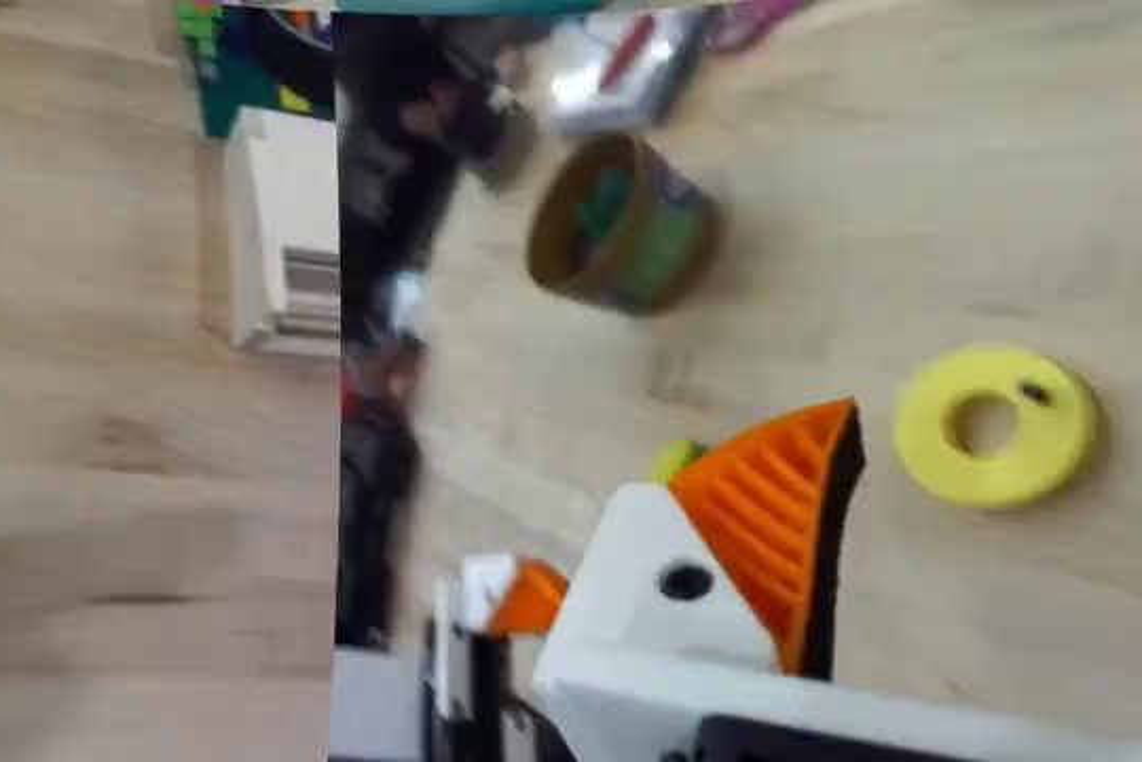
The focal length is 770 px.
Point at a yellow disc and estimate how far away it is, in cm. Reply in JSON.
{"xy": [999, 479], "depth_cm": 35.6}
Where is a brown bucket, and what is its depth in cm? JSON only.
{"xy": [650, 267], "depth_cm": 43.6}
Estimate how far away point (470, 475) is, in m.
0.47
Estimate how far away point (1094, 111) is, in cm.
38.8
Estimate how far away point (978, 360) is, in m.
0.37
